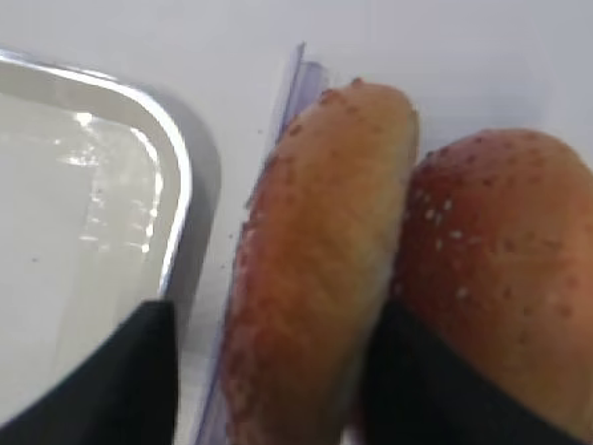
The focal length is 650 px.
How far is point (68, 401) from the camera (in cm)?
8.2
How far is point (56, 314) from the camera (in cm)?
20.0
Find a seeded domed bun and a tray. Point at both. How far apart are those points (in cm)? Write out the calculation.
Seeded domed bun: at (317, 250), depth ≈ 10.2 cm
Tray: at (19, 187), depth ≈ 19.8 cm
Offset in the image plane ≈ 8.5 cm
Depth offset = 19.8 - 10.2 = 9.6 cm
Total distance = sqrt(offset in the image plane^2 + depth offset^2) = sqrt(8.5^2 + 9.6^2) = 12.8 cm
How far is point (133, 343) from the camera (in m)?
0.098
